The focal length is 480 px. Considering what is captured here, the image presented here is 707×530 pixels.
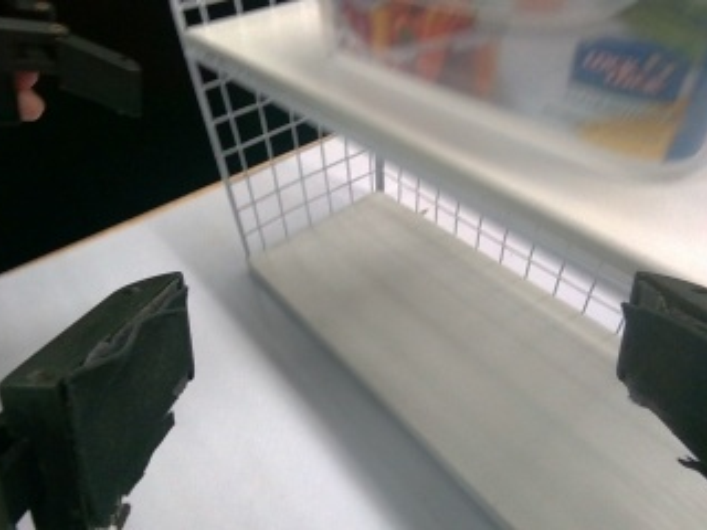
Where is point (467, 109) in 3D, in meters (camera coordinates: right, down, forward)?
(0.043, -0.059, 0.182)

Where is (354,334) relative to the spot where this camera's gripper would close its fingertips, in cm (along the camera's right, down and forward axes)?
(-1.0, 4.4, 23.7)

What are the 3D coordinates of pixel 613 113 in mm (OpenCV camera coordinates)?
(77, -45, 140)

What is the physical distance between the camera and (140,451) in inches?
2.85

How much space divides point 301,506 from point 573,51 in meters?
0.264

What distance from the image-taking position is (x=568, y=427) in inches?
11.07

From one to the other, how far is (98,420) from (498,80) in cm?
15.8

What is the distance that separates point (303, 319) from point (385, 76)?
20.7cm

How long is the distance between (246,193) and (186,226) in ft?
0.240

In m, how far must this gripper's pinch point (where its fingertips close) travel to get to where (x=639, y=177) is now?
0.088

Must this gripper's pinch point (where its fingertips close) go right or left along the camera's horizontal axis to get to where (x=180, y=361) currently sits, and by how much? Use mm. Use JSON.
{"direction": "left", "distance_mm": 41}

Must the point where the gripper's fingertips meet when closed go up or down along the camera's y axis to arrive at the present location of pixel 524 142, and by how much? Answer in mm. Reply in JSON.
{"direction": "up", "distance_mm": 49}

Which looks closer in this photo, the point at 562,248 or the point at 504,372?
the point at 562,248

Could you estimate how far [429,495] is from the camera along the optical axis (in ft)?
0.901

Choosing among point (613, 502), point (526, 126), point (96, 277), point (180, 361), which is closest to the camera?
point (180, 361)

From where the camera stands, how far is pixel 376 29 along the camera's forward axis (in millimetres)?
203

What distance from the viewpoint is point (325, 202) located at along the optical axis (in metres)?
0.496

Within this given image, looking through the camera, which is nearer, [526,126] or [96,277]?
[526,126]

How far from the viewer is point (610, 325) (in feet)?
1.106

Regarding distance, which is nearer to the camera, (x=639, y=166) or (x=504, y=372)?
(x=639, y=166)

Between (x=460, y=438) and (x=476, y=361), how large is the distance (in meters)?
0.058

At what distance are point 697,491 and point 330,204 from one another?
1.186 feet

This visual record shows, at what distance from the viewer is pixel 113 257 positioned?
1.526ft

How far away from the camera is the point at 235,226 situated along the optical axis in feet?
1.586

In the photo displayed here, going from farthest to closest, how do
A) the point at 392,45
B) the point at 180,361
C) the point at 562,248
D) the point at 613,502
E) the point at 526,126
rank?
the point at 613,502 > the point at 392,45 > the point at 526,126 > the point at 562,248 > the point at 180,361

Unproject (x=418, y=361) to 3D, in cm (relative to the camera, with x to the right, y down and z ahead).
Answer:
(4.4, 6.5, 32.7)

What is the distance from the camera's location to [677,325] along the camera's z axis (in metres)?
0.074
